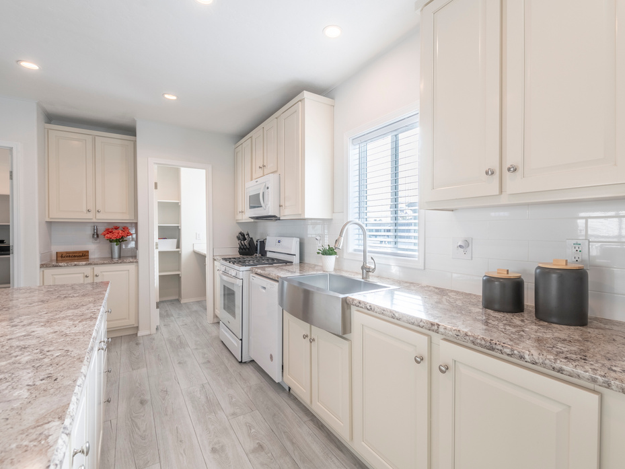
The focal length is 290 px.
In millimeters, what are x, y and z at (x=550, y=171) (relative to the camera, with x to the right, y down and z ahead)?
(844, -222, 1040)

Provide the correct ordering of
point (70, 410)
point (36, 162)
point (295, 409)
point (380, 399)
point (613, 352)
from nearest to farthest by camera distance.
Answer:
point (70, 410) < point (613, 352) < point (380, 399) < point (295, 409) < point (36, 162)

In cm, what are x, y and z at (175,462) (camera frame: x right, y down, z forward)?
(-75, 125, 160)

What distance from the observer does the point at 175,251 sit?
499cm

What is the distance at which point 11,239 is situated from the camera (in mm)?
2856

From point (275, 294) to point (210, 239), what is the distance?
2072 millimetres

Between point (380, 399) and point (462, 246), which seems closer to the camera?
point (380, 399)

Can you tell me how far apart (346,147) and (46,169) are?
3.33 meters

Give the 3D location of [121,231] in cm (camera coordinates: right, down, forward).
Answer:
(-244, -4, 373)

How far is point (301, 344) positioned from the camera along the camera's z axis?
6.47 feet

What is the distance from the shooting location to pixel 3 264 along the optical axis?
373 cm

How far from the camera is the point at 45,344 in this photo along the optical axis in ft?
2.91

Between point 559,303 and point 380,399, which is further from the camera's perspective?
point 380,399

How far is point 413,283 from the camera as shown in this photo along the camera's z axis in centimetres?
189

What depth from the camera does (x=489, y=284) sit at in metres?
1.26

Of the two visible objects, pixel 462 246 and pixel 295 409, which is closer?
pixel 462 246

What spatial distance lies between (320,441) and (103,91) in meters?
3.40

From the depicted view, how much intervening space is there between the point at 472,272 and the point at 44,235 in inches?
164

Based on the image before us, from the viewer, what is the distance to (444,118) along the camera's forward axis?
4.54 feet

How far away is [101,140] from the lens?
354 centimetres

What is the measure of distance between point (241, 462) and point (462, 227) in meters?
1.78

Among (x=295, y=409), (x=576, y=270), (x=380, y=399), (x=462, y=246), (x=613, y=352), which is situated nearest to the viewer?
(x=613, y=352)

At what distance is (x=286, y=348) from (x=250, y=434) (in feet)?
1.85
